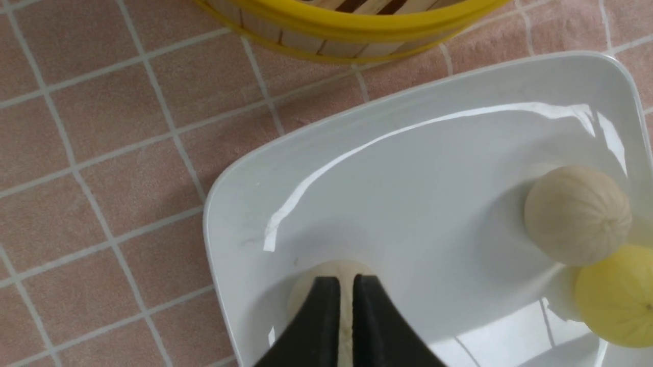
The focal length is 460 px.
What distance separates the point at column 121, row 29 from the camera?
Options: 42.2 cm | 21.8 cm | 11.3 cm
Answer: 21.8 cm
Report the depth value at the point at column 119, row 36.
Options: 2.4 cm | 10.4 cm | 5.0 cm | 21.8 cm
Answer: 21.8 cm
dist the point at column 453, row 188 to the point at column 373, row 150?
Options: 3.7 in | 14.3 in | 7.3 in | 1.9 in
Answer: 1.9 in
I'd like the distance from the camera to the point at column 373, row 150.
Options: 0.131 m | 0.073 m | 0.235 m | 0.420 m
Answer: 0.235 m
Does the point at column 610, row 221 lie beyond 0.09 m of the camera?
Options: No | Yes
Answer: Yes
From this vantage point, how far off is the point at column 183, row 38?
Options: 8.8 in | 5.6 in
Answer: 8.8 in
